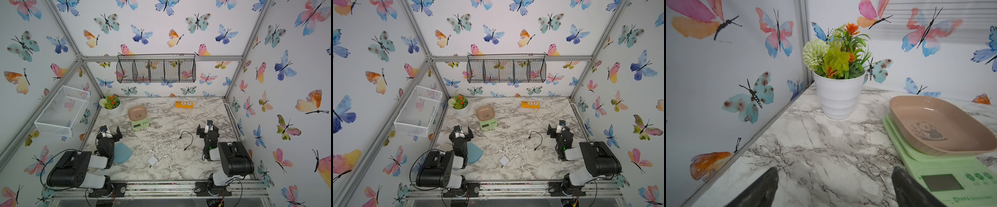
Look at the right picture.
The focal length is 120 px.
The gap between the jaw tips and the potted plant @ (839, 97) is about 7.0 in.
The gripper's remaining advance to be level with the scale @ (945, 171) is 2.3 in.
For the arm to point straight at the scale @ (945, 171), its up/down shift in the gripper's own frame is 3.3 in down.
